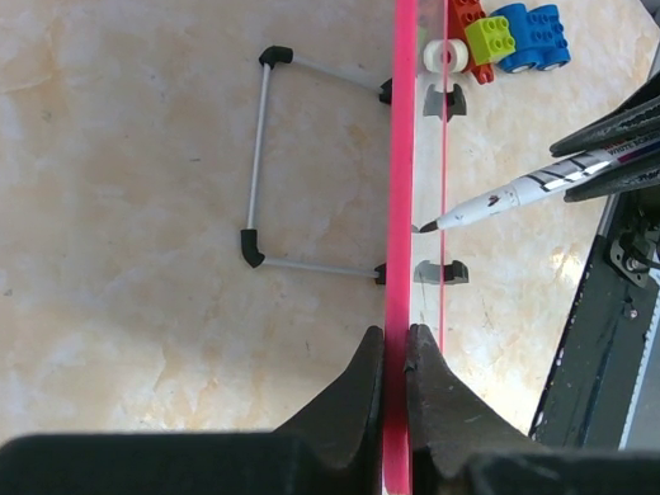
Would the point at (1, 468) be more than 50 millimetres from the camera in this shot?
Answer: Nope
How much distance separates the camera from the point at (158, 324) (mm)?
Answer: Approximately 343 millimetres.
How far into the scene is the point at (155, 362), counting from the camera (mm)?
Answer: Close to 340 millimetres.
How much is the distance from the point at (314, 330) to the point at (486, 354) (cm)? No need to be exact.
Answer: About 17 centimetres, straight-line.
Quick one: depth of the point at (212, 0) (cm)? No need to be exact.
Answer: About 39 centimetres from the camera.
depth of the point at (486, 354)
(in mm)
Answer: Looks like 460 millimetres.
